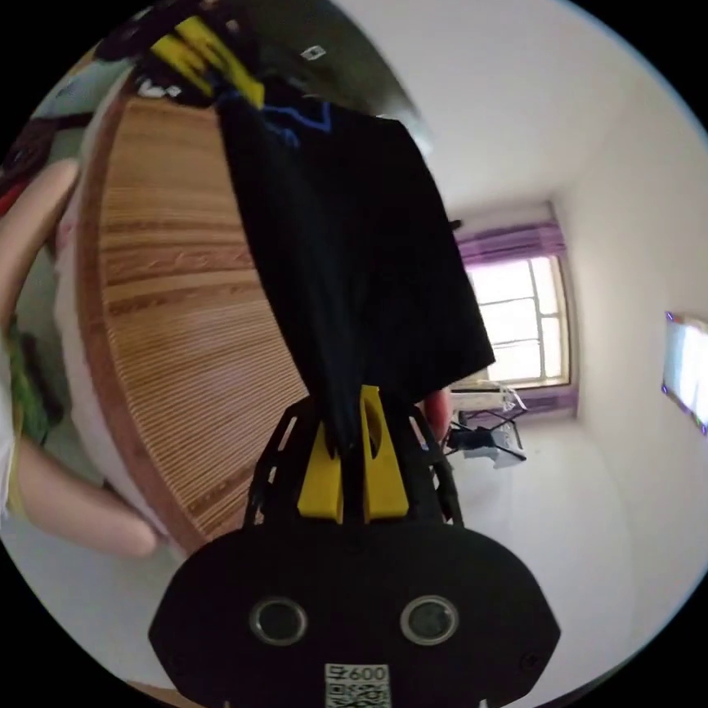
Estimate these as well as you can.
The spot at pixel (193, 484) — depth (cm)? Reply in plain English.
Answer: About 44 cm.
In this picture, how far from the camera is the spot at pixel (273, 335) (cm)? Reply in plain English.
Answer: Its depth is about 77 cm.
The spot at pixel (174, 500) and the spot at pixel (216, 526): which of them is farther from the lens? Reply in plain English.
Answer: Probably the spot at pixel (216, 526).
If I'm looking through this camera, how far away is the spot at pixel (240, 513) (cm)? Reply in plain English.
Answer: That's 51 cm.
